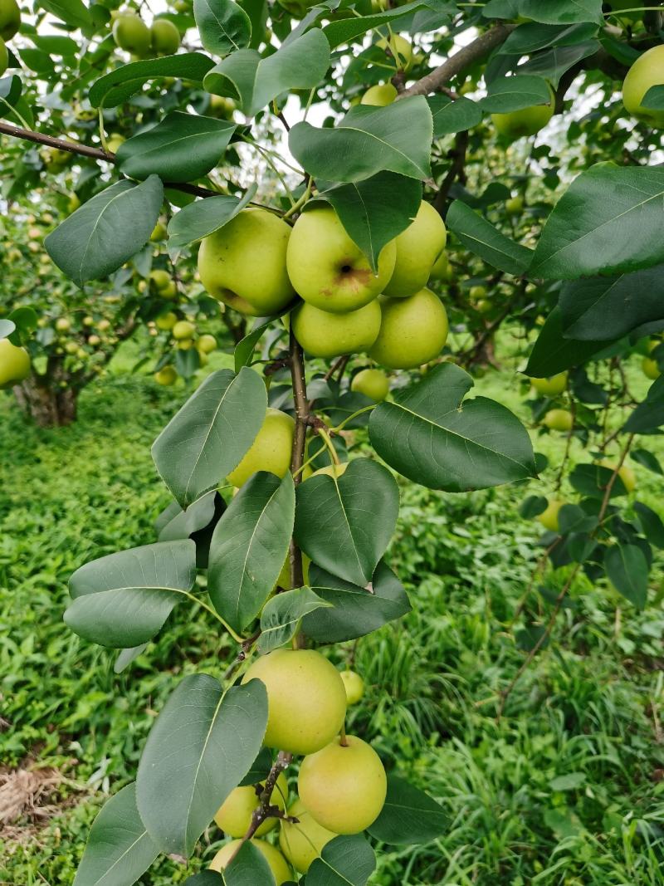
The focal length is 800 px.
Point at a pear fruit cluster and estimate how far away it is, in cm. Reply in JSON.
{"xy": [333, 283], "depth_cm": 44.5}
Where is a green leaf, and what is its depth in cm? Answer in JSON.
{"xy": [197, 756], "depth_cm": 41.8}
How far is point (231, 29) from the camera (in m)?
0.481
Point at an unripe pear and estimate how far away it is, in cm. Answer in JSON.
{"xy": [248, 263], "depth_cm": 47.0}
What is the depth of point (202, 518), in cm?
56.9
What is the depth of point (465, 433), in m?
0.478
